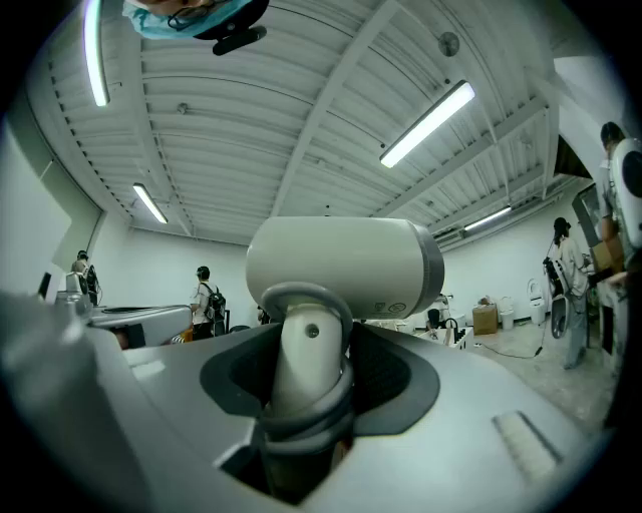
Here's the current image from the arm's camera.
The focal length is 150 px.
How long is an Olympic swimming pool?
50 metres
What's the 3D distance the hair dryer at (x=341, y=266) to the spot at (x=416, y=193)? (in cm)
275
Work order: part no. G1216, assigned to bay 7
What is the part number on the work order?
The part number is G1216.
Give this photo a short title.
Fisheye view of a white workshop
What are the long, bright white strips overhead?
They are ceiling lights.
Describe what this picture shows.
A wide fisheye view shows a pale cylindrical device with a cord wrapped around its handle, in front of a white room where several people are standing among equipment.
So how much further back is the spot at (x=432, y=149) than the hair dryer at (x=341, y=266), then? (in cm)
144
